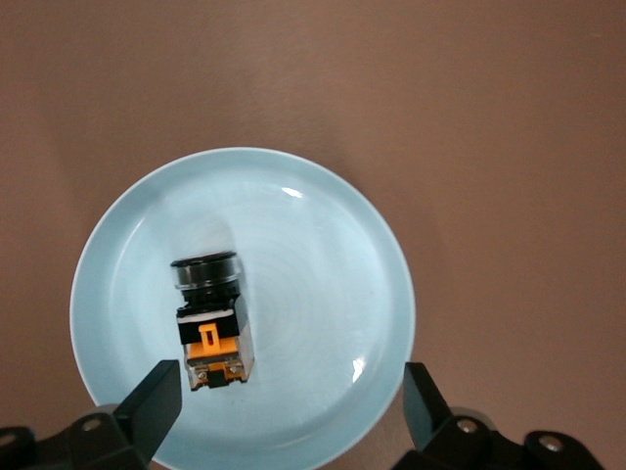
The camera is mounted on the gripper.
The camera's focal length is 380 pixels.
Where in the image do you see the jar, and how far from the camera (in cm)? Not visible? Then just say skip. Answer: skip
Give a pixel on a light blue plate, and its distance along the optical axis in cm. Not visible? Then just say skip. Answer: (323,255), 22.1 cm
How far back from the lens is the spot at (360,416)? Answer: Roughly 21.8 cm
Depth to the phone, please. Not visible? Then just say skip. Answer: skip
